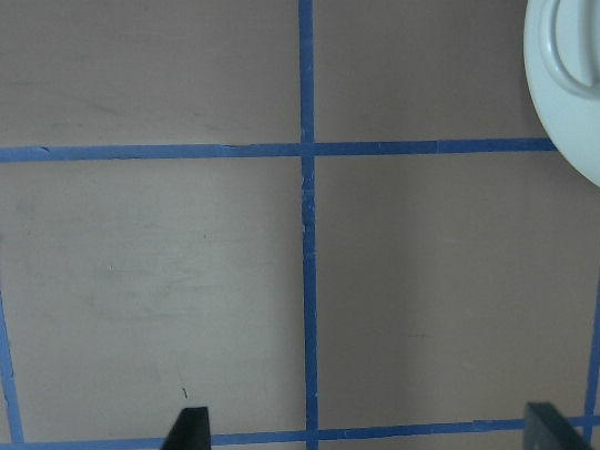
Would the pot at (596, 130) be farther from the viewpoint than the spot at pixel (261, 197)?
No
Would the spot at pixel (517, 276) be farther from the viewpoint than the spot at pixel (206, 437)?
Yes
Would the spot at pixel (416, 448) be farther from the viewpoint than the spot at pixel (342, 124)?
Yes
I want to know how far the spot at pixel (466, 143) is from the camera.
Somewhere near 0.379m.
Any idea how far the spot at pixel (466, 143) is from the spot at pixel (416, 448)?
approx 0.259m
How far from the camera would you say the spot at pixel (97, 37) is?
That's 0.361m.
